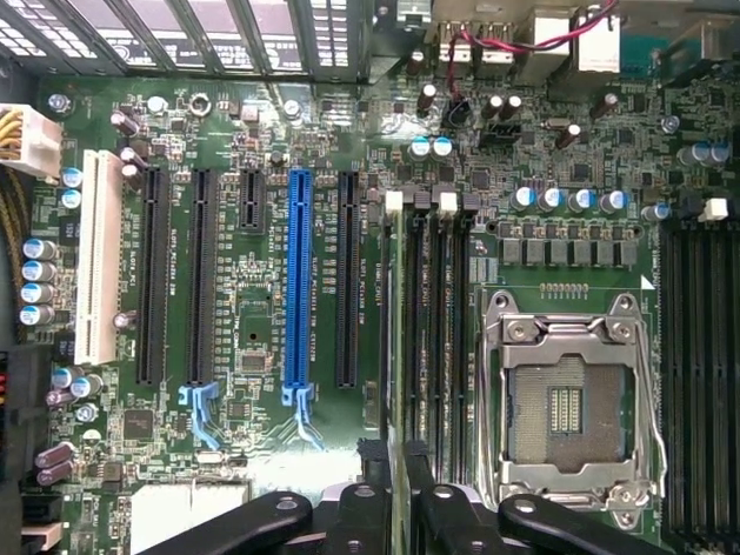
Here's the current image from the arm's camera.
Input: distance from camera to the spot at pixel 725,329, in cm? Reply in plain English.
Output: The spot at pixel 725,329 sits 20.6 cm from the camera.
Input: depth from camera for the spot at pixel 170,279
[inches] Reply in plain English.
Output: Along the camera's viewing axis, the spot at pixel 170,279 is 7.9 in out.
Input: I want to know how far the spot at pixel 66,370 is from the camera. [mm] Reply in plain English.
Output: The range from the camera to the spot at pixel 66,370 is 189 mm.
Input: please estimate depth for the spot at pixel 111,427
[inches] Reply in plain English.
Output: The camera is separated from the spot at pixel 111,427 by 7.7 in.
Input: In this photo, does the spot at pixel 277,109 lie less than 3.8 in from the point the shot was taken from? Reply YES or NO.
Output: NO.
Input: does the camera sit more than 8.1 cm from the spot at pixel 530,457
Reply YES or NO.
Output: YES.
